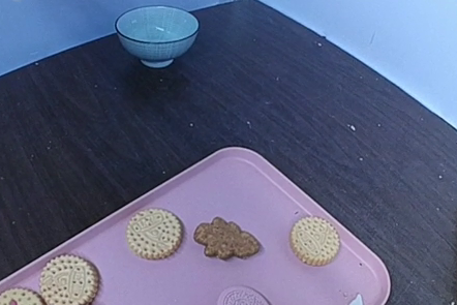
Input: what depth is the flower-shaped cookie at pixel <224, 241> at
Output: Estimated at 29.3 cm.
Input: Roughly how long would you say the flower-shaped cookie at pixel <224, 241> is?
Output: Somewhere around 5.3 cm.
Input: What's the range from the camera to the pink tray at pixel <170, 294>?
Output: Maybe 26.4 cm.
